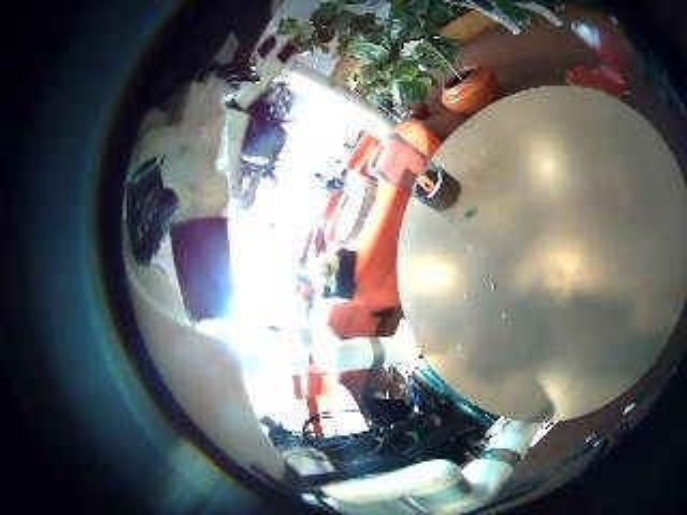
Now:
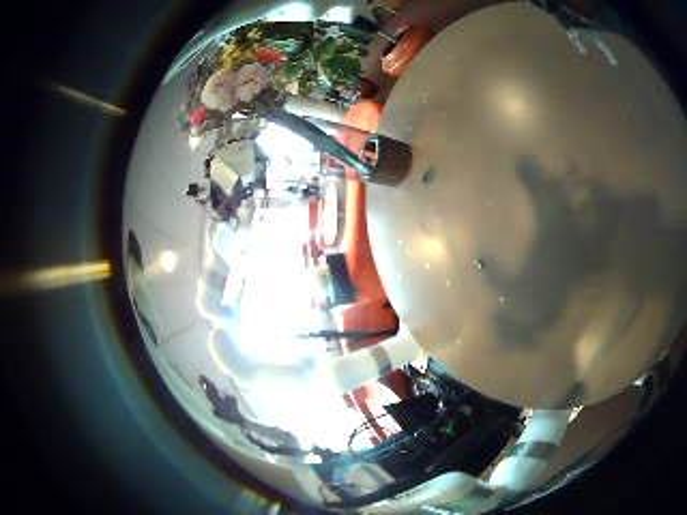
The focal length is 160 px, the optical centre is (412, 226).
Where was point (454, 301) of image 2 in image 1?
[464, 313]
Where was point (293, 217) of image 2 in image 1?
[310, 202]
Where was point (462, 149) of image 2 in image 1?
[503, 202]
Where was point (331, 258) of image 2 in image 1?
[345, 253]
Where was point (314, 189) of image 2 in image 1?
[339, 184]
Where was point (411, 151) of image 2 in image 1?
[460, 188]
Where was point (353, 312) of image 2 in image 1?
[342, 307]
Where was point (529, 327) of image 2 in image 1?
[519, 342]
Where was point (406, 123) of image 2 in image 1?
[463, 165]
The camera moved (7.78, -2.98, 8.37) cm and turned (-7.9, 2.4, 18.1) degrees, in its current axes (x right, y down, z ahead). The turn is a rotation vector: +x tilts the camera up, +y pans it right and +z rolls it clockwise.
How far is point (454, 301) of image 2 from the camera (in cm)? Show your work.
Match in image 1: (464, 313)
Lens distortion: too large to triangulate
Depth by eye ≈ 27.4 cm
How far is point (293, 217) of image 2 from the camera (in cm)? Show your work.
Match in image 1: (310, 202)
Lens distortion: too large to triangulate
Depth by eye ≈ 404.8 cm
